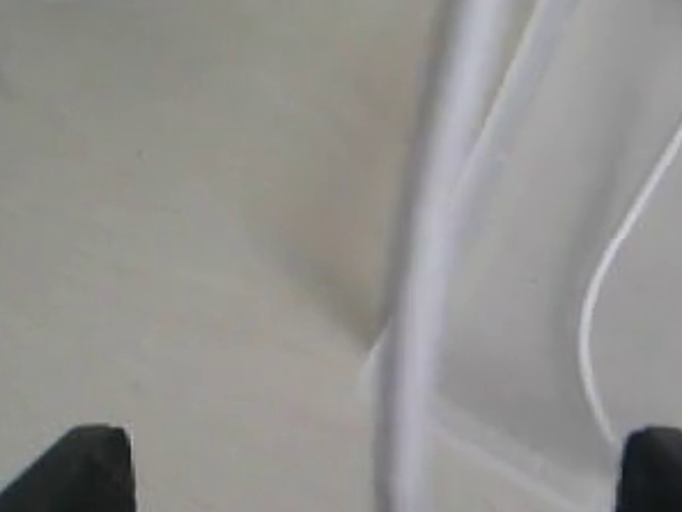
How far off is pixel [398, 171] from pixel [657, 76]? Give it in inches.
They're about 2.0 in apart.
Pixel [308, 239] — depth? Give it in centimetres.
Roughly 21.8 cm.
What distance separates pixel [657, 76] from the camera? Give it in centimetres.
It's roughly 18.6 cm from the lens.
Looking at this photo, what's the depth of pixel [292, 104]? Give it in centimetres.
Roughly 22.1 cm.
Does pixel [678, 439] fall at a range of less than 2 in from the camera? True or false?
false
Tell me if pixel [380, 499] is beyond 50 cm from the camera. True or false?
false
